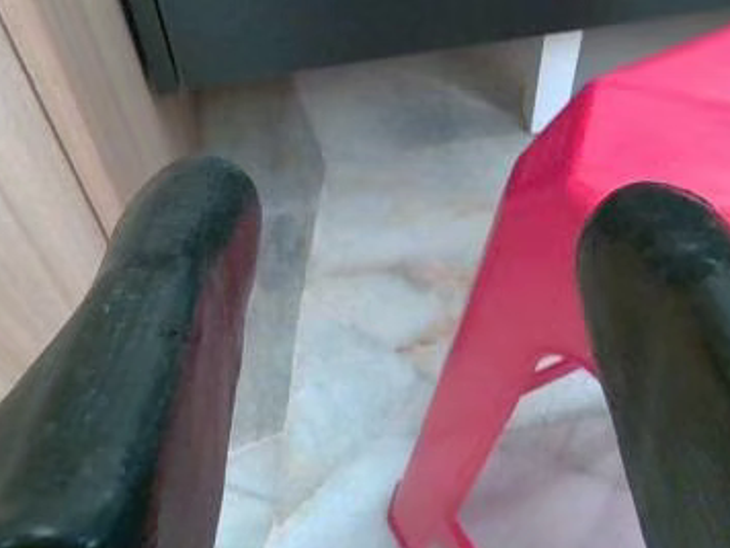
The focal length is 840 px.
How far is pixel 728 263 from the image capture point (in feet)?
0.260

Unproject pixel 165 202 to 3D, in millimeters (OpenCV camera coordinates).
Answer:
(-21, -8, 88)

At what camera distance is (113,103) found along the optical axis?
50.0 cm

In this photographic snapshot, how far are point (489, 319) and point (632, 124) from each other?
10.9 cm

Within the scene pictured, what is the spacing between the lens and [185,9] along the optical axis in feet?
1.886

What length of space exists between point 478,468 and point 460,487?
40 mm

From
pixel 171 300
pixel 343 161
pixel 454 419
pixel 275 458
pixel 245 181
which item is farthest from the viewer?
pixel 343 161

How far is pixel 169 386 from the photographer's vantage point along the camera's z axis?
0.063 metres

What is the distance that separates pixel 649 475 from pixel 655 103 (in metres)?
0.228

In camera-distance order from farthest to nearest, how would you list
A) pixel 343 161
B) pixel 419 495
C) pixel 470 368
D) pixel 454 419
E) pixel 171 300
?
pixel 343 161
pixel 419 495
pixel 454 419
pixel 470 368
pixel 171 300

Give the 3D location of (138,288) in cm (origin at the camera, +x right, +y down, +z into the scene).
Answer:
(-1.9, 0.1, 7.1)

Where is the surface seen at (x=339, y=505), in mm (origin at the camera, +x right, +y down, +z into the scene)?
(-20, 181, 683)

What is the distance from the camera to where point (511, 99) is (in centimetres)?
95.4

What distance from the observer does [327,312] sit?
2.576 feet

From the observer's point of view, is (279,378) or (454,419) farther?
(279,378)

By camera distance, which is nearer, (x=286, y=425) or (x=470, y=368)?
(x=470, y=368)

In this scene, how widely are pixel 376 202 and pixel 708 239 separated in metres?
0.784

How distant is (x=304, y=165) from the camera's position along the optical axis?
2.942ft

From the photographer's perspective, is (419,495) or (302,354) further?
(302,354)

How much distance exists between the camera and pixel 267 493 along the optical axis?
69.1 centimetres

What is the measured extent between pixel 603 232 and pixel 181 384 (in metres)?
0.056

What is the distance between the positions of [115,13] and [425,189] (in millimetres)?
412

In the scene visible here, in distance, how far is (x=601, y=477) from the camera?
2.251ft
